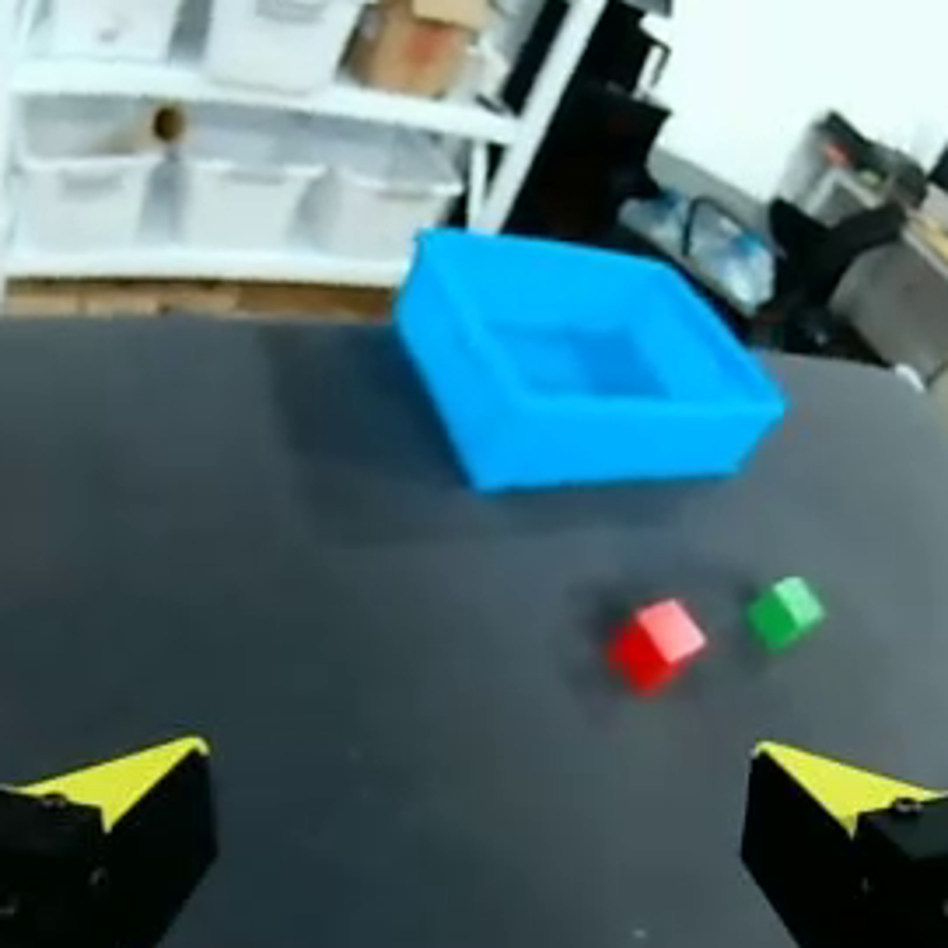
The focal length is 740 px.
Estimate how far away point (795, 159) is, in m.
2.426
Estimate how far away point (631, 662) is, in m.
0.358
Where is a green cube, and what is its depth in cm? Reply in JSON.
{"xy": [788, 617], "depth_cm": 39.9}
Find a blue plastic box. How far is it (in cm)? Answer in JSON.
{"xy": [624, 442], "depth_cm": 43.2}
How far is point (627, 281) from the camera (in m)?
0.552
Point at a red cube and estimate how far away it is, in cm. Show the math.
Pixel: (655, 641)
Edge pixels: (622, 677), (686, 612)
Size in pixels = √((686 − 622)² + (677 − 612)²) = 91 px
Actual size ≈ 4.6 cm
Distance from the camera = focal length × actual size / size in pixels = 740 × 4.6 / 91 = 37.4 cm
